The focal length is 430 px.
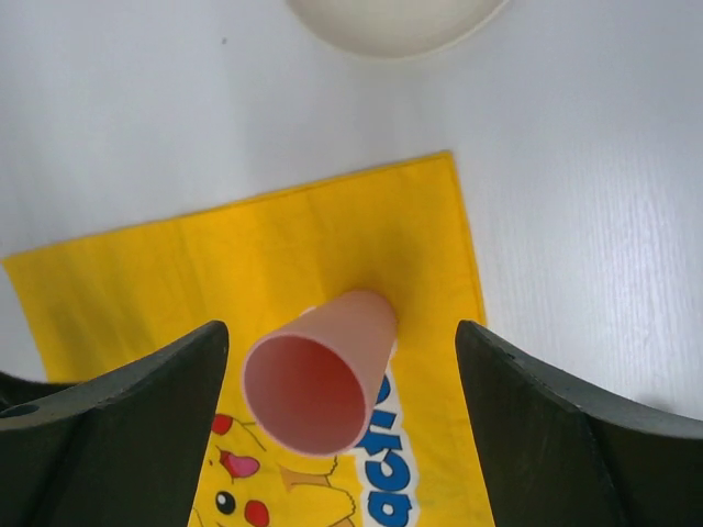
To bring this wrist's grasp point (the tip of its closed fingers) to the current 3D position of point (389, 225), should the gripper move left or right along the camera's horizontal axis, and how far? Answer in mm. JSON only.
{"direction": "right", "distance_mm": 34}

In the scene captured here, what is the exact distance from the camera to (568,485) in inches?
2.95

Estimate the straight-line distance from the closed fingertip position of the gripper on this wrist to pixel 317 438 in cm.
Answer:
16.4

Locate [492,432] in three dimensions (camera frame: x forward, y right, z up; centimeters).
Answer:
(11.3, 3.7, -4.4)

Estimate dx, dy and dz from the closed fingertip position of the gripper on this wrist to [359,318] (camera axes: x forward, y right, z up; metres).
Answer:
(0.152, 0.009, -0.016)

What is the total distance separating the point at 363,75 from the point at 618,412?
306 mm

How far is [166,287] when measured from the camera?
0.441m

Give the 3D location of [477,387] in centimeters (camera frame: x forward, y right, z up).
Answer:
(12.6, 3.7, -3.5)

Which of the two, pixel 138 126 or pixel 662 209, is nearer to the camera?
pixel 662 209

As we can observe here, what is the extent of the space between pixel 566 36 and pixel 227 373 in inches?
16.04

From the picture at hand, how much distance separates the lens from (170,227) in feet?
1.378

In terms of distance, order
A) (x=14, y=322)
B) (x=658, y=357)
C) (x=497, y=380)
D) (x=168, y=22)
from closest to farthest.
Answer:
1. (x=497, y=380)
2. (x=658, y=357)
3. (x=168, y=22)
4. (x=14, y=322)

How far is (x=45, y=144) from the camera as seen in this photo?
0.449 metres

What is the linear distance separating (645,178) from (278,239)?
28.1 cm

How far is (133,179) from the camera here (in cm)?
42.2

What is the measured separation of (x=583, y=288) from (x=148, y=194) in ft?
1.293

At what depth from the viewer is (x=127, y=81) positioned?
0.396m

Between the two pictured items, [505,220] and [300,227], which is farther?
[300,227]

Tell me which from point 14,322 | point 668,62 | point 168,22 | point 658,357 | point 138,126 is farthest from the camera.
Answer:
point 14,322

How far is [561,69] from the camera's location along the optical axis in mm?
283

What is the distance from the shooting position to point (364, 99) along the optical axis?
32.9cm

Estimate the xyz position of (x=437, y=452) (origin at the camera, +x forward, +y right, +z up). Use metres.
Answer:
(0.386, 0.078, -0.167)

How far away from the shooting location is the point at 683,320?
297 millimetres

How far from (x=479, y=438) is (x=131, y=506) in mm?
90

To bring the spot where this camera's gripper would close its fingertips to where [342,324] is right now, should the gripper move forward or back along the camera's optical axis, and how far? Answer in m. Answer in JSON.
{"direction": "forward", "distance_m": 0.131}

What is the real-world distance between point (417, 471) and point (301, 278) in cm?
21.0

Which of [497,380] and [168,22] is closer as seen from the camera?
[497,380]
